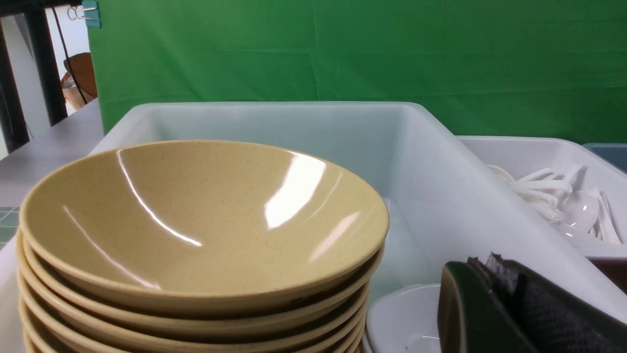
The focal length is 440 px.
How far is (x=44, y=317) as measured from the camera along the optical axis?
0.729 ft

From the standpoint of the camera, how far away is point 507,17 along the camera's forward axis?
618 mm

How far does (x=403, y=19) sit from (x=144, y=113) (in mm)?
382

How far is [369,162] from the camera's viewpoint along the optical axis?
659mm

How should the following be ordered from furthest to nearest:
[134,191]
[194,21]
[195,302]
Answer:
[194,21], [134,191], [195,302]

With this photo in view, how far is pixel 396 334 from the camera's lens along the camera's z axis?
0.322 meters

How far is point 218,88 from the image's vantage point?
679mm

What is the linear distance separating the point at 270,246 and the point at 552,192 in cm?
43.4

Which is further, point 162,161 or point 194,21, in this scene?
point 194,21

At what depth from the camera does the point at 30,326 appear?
237 millimetres

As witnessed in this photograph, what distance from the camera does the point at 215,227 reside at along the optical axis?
1.205 ft

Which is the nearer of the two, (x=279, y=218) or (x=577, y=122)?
(x=279, y=218)

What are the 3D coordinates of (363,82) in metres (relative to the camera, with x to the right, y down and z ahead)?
(0.072, -0.150, 0.665)

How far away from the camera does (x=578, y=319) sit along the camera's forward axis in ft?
0.252

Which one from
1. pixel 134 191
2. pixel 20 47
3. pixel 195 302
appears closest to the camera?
pixel 195 302

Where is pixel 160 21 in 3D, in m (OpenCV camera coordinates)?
(-0.223, -0.232, 0.641)

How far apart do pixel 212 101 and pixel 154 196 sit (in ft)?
1.189

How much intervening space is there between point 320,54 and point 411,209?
0.261m

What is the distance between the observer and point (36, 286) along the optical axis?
0.223m

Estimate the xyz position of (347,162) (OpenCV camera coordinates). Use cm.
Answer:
(4.8, -3.0, 65.9)

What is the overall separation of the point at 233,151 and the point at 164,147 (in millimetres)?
58

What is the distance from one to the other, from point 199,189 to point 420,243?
311 mm

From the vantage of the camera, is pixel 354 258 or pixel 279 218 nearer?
pixel 354 258
